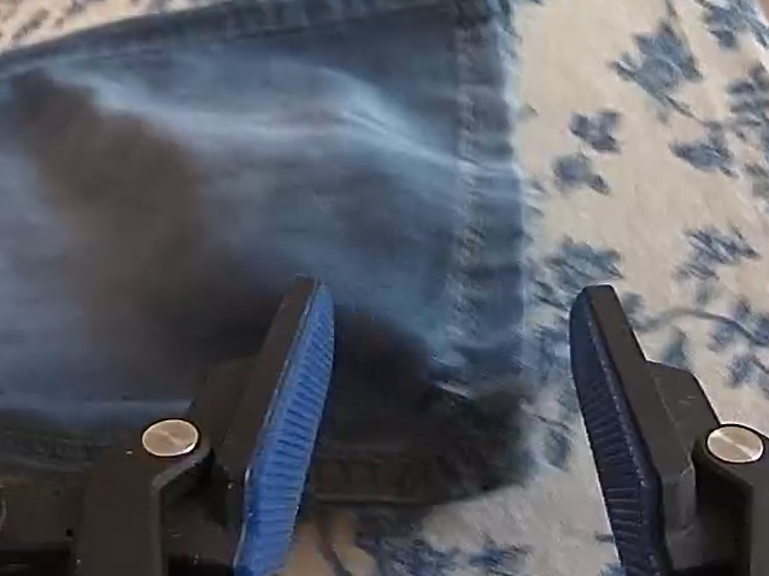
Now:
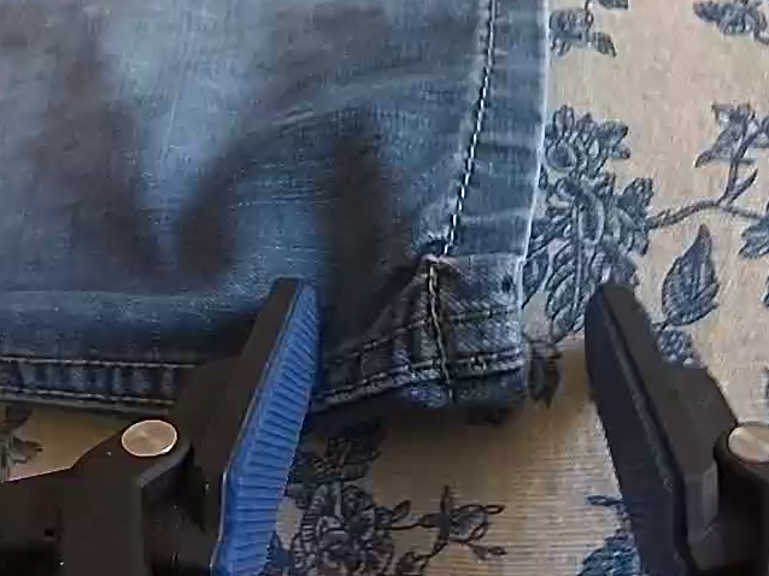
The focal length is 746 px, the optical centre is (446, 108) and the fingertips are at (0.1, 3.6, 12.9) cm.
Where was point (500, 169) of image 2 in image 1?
[493, 292]
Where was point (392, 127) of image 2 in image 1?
[399, 270]
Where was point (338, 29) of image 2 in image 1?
[354, 188]
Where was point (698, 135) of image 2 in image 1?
[674, 255]
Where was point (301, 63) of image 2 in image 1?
[324, 213]
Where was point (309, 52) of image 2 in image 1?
[329, 205]
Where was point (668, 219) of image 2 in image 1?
[650, 324]
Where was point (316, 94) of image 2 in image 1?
[337, 240]
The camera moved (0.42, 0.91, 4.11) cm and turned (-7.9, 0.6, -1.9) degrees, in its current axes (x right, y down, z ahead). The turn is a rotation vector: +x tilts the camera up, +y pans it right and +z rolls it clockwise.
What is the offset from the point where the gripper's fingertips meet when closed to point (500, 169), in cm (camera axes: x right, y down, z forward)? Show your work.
Match in image 1: (493, 292)
Lens distortion: too large to triangulate
Depth by eye: about 13.5 cm
Right of the camera = (x - centre x) * depth / focal length = (500 - 446) * 13.5 / 746 = 1.0 cm
Down from the camera = (y - centre y) * depth / focal length = (169 - 108) * 13.5 / 746 = 1.1 cm
Offset = (right, down, depth) - fingertips = (1.0, 1.1, 13.5) - (0.1, 3.6, 12.9) = (0.9, -2.5, 0.6) cm
Between the fingers? no
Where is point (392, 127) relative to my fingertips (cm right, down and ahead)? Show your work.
Match in image 1: (399, 270)
Lens distortion: too large to triangulate
Depth by eye: about 14.6 cm
Right of the camera = (x - centre x) * depth / focal length = (392 - 446) * 14.6 / 746 = -1.1 cm
Down from the camera = (y - centre y) * depth / focal length = (127 - 108) * 14.6 / 746 = 0.4 cm
Offset = (right, down, depth) - fingertips = (-1.1, 0.4, 14.6) - (0.1, 3.6, 12.9) = (-1.2, -3.2, 1.7) cm
Between the fingers? no
